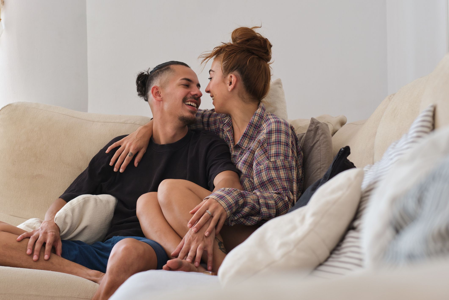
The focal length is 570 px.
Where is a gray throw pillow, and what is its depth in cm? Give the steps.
Pixel: (315, 151)
Endpoints: (305, 189), (318, 120)
Size in the image = sqrt((318 - 305)^2 + (189 - 120)^2) = 70 px
Real size ≈ 28.3 cm
Depth = focal length * real size / size in the image = 570 * 28.3 / 70 = 230.4 cm
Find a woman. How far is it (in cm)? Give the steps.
Pixel: (248, 153)
Endpoints: (185, 270), (268, 41)
Size in the image = sqrt((268 - 185)^2 + (270 - 41)^2) = 244 px
Real size ≈ 96.3 cm
Depth = focal length * real size / size in the image = 570 * 96.3 / 244 = 225.0 cm
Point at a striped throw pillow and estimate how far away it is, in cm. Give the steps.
Pixel: (372, 177)
Endpoints: (328, 278), (430, 105)
Size in the image = sqrt((430 - 328)^2 + (278 - 105)^2) = 201 px
Real size ≈ 49.0 cm
Depth = focal length * real size / size in the image = 570 * 49.0 / 201 = 139.0 cm
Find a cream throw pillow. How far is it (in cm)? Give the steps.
Pixel: (297, 233)
Endpoints: (222, 283), (362, 178)
Size in the image = sqrt((362 - 222)^2 + (283 - 178)^2) = 175 px
Real size ≈ 41.3 cm
Depth = focal length * real size / size in the image = 570 * 41.3 / 175 = 134.5 cm
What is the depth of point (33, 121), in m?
2.769
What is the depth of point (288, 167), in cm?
226.3
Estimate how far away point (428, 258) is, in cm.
111.4
